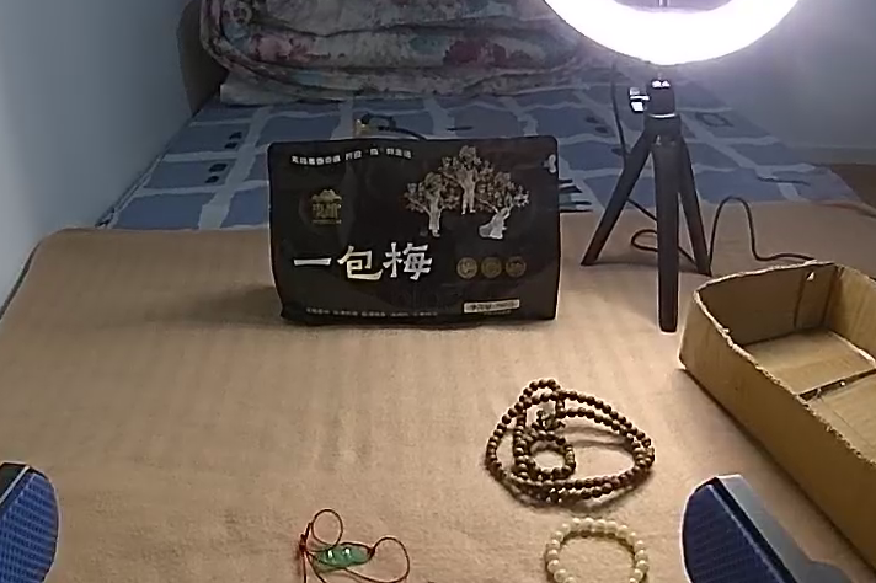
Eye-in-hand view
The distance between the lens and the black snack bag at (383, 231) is 619 mm.
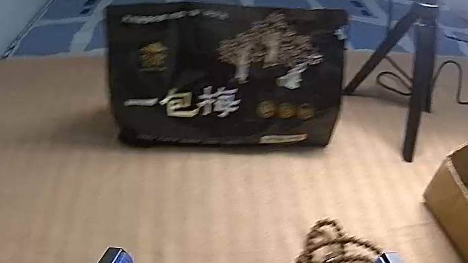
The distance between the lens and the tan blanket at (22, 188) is 347 mm.
